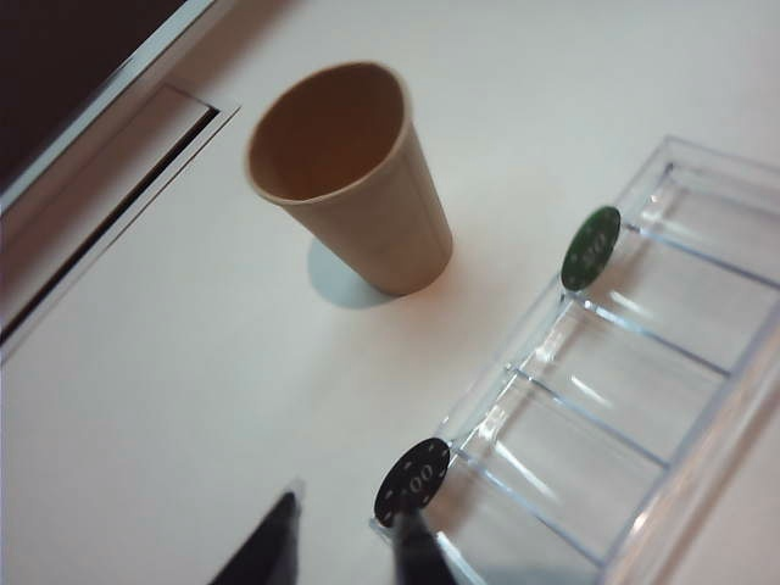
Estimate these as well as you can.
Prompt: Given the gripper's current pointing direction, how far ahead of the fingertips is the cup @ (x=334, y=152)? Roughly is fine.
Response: About 19 centimeters along the axis.

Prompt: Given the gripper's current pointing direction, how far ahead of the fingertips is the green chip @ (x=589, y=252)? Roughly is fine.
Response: About 14 centimeters along the axis.

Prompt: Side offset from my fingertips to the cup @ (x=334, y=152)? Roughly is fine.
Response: About 2 centimeters left.

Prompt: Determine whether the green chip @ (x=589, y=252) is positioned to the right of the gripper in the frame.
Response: Yes.

